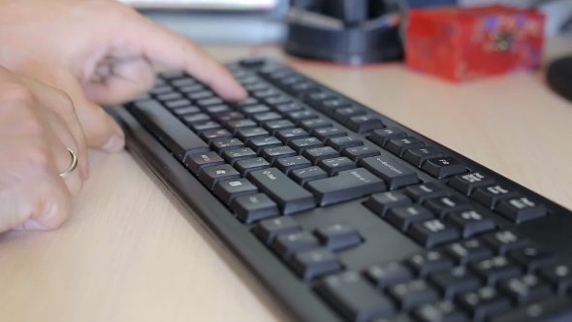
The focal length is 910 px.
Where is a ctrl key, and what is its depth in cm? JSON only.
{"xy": [254, 208], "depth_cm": 36.8}
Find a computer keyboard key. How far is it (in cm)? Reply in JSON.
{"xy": [345, 186], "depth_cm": 38.1}
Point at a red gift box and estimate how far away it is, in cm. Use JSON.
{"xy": [473, 41], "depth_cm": 56.5}
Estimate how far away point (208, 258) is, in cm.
36.6
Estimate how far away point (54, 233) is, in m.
0.381
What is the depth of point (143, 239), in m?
0.377
